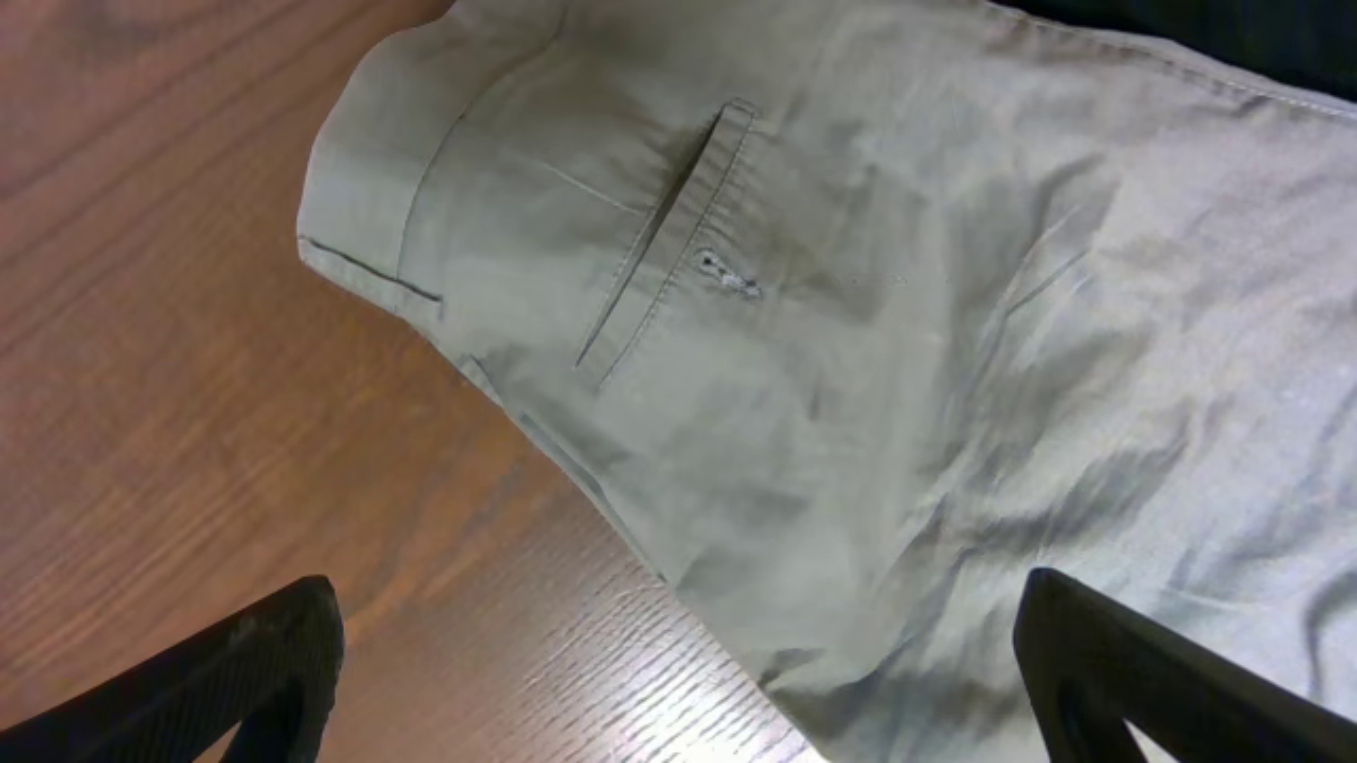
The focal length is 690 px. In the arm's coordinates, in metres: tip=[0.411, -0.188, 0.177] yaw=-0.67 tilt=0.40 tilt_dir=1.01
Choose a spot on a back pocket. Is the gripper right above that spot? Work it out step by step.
Back pocket: at (668, 244)
Where the gripper would land: (692, 464)
Error right in the image ≈ -0.007 m
Error up in the image ≈ 0.073 m
Image right, in the arm's axes = (cos(yaw), sin(yaw)) = (cos(-0.67), sin(-0.67)) = (0.784, -0.621)
Image up, in the arm's axes = (-sin(yaw), cos(yaw)) = (0.621, 0.784)
Move = error right · image right + error up · image up = -0.007 · (0.784, -0.621) + 0.073 · (0.621, 0.784) = (0.040, 0.062) m
New position = tip + move = (0.411, -0.188) + (0.040, 0.062) = (0.451, -0.126) m
Distance to move = √(0.040² + 0.062²) = 0.074 m
Lined up (within 0.02 m)? 0.074 ≥ 0.02, so no
